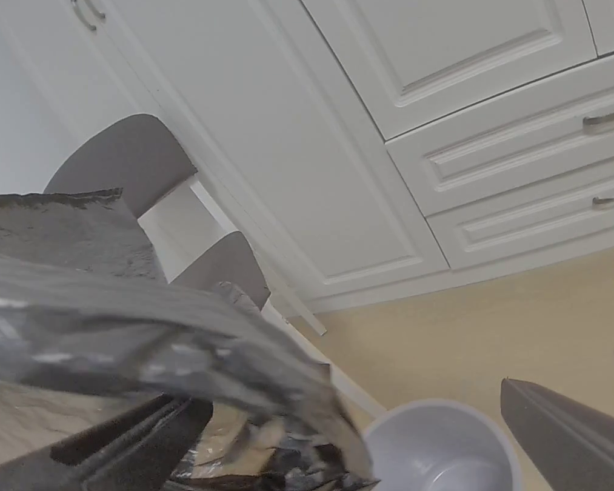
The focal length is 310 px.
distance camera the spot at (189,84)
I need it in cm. 59.7 centimetres
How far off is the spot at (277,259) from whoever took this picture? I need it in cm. 89.4 centimetres
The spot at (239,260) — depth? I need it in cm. 57.9 centimetres
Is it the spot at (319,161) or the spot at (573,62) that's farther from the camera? The spot at (319,161)
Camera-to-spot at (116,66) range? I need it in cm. 61.4 centimetres
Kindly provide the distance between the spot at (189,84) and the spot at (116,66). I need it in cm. 21.4 centimetres
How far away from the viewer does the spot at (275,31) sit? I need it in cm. 47.5 centimetres
